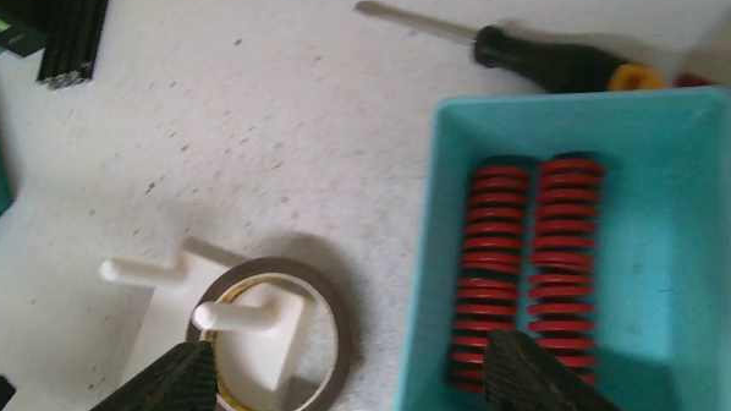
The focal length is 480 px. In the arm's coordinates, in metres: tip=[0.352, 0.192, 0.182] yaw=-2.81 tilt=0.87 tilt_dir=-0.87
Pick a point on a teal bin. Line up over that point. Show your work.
Teal bin: pixel (661, 142)
Going straight down, the gripper lands at: (468, 354)
Gap right in the image: about 0.092 m
Gap up in the image: about 0.087 m
Image right, in the arm's axes = (cos(yaw), sin(yaw)) = (cos(-2.81), sin(-2.81)) = (-0.946, -0.326)
Image up, in the arm's axes = (-sin(yaw), cos(yaw)) = (0.326, -0.946)
Move = gap right * image right + gap up * image up = 0.092 * (-0.946, -0.326) + 0.087 * (0.326, -0.946) = (-0.059, -0.112) m
Goal = tip + move = (0.352, 0.192) + (-0.059, -0.112) = (0.293, 0.080) m
Length of the move = sqrt((-0.059)^2 + (-0.112)^2) = 0.127 m
Lined up to begin with (within 0.02 m)? 0.127 >= 0.02, so no
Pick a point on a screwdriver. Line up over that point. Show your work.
Screwdriver: pixel (558, 67)
Going straight down, the gripper lands at: (468, 354)
Gap right in the image: about 0.057 m
Gap up in the image: about 0.138 m
Image right, in the arm's axes = (cos(yaw), sin(yaw)) = (cos(-2.81), sin(-2.81)) = (-0.946, -0.326)
Image up, in the arm's axes = (-sin(yaw), cos(yaw)) = (0.326, -0.946)
Move = gap right * image right + gap up * image up = 0.057 * (-0.946, -0.326) + 0.138 * (0.326, -0.946) = (-0.009, -0.149) m
Goal = tip + move = (0.352, 0.192) + (-0.009, -0.149) = (0.343, 0.043) m
Length of the move = sqrt((-0.009)^2 + (-0.149)^2) = 0.149 m
Lined up to begin with (within 0.02 m)? 0.149 >= 0.02, so no
